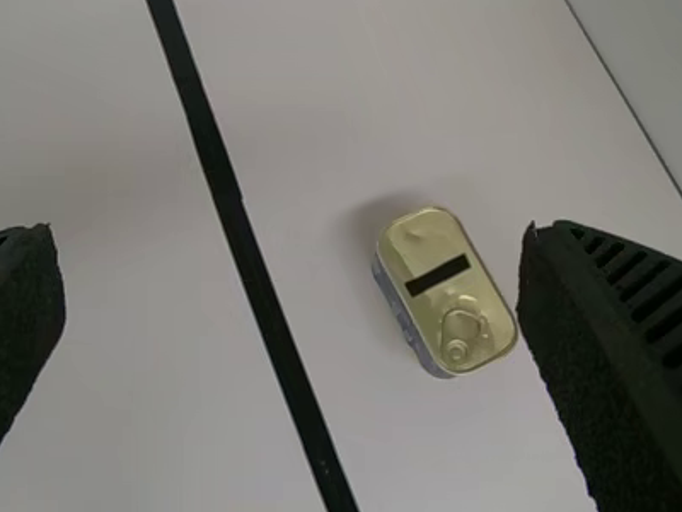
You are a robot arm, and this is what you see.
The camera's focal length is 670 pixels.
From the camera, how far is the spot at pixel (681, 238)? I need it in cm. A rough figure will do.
48 centimeters
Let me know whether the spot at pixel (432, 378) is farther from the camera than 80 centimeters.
no
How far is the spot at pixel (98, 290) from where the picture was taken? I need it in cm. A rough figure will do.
43 centimeters
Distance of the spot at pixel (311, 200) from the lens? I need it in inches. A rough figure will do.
18 inches
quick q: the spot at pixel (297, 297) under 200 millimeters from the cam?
no
